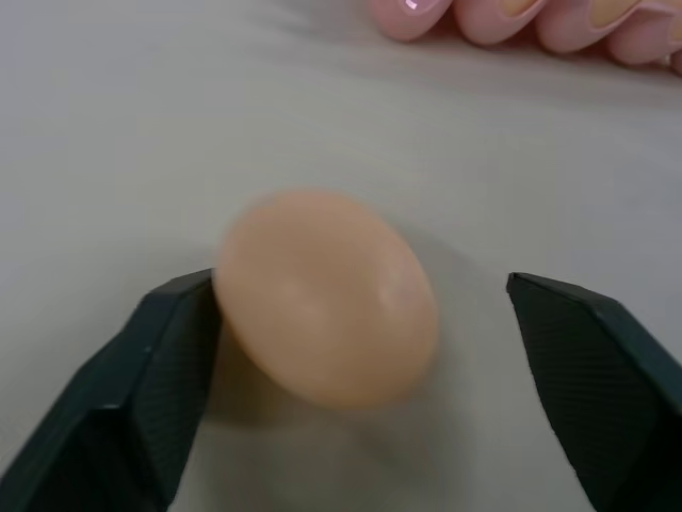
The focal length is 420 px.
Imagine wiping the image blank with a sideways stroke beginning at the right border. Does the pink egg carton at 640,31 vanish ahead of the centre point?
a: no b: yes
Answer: b: yes
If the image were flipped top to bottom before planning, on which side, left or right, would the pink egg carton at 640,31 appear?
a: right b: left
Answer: a: right
